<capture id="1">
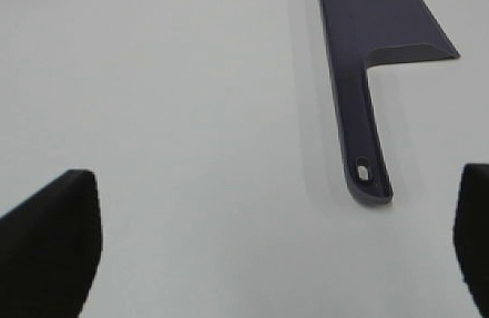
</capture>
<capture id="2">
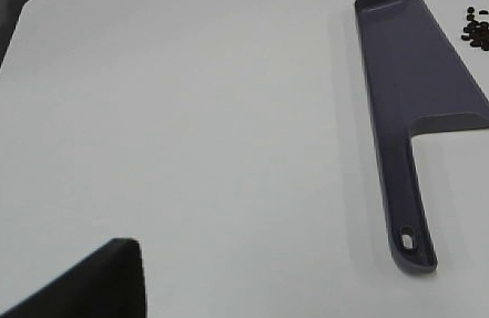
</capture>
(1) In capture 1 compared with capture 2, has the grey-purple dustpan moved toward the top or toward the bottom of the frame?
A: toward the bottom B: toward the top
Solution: B
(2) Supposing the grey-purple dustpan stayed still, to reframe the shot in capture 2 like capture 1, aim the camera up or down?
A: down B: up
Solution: A
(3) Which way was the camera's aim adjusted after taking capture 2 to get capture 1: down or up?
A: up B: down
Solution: B
